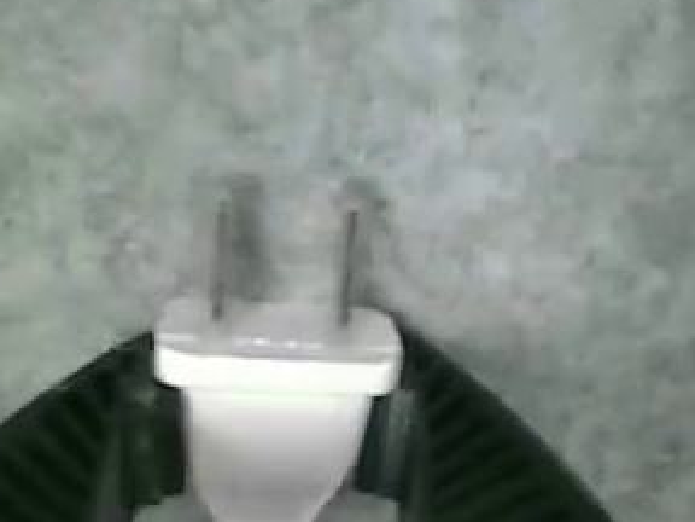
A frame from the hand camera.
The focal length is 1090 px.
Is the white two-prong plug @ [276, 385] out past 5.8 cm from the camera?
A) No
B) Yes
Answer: B
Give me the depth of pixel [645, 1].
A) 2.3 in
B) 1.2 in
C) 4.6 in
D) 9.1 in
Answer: C
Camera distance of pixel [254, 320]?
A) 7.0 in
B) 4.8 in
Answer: B
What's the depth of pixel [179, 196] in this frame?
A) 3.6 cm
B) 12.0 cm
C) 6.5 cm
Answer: B
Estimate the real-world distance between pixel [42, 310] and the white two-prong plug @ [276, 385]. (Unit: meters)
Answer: 0.030 m
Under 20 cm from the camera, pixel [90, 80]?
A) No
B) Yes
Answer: B
